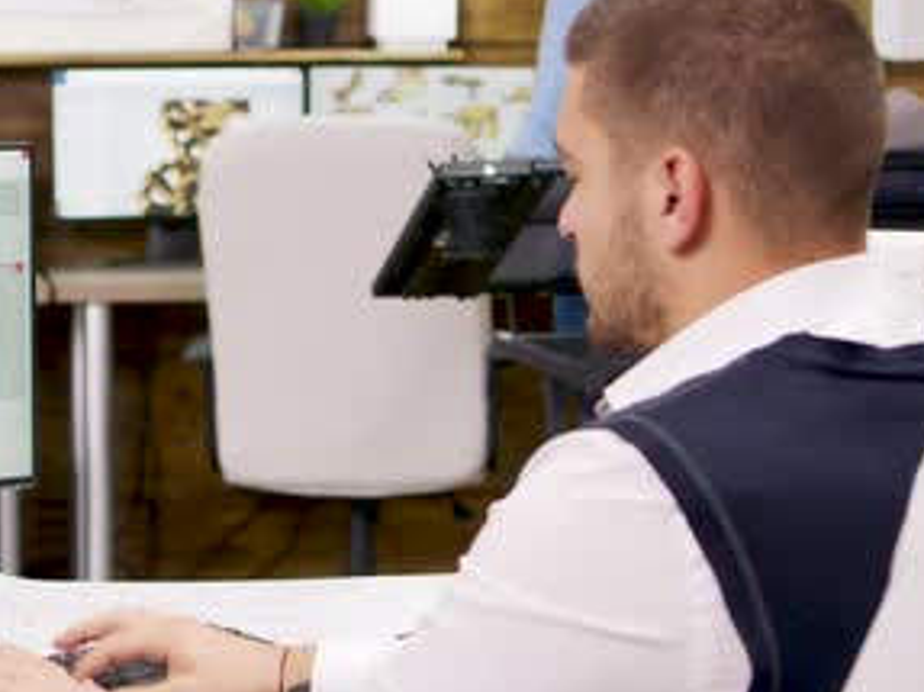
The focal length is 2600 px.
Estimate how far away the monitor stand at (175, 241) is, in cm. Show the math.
Edge pixels: (144, 241), (199, 241)
True size ≈ 11.3 cm
Apparent size = 199 - 144 = 55 px
Depth = focal length * true size / apparent size = 2600 * 11.3 / 55 = 534.2 cm
